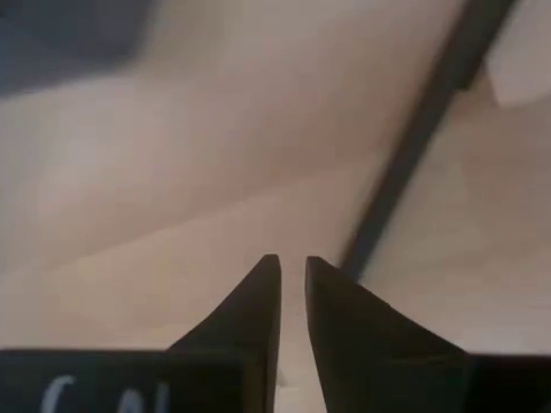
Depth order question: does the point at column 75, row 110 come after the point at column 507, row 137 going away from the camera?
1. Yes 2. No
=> 1
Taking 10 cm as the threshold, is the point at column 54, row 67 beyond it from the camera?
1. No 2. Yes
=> 2
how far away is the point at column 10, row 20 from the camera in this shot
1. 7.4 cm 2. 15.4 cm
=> 2
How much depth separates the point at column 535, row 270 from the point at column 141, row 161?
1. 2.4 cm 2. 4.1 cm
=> 1
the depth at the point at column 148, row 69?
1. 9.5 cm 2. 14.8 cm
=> 2
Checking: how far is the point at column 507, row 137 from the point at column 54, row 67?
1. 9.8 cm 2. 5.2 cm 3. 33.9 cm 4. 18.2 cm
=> 4
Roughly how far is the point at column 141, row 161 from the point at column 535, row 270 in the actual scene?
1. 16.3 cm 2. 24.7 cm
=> 1
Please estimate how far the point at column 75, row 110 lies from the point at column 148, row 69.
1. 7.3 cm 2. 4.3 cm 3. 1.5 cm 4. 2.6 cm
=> 2
